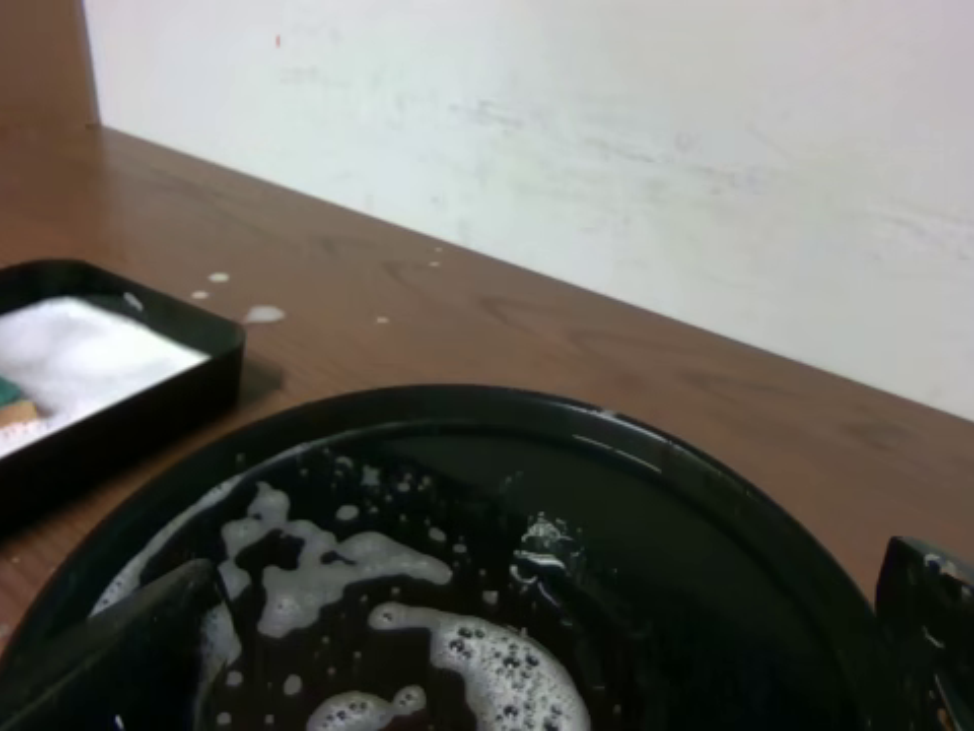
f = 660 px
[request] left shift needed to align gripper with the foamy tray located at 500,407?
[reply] yes
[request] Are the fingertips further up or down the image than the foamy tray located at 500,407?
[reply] down
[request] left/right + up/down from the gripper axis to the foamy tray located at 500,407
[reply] 2.4 cm to the left; 13.3 cm down
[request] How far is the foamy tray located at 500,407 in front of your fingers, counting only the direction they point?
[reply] 30.6 cm
